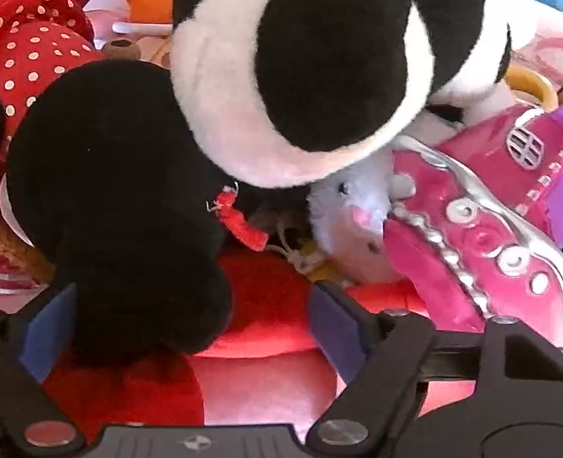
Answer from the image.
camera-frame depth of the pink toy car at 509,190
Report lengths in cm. 16.7
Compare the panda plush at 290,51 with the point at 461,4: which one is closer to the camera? panda plush at 290,51
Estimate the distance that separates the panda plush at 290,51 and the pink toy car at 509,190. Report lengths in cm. 9.3
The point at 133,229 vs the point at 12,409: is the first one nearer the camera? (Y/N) N
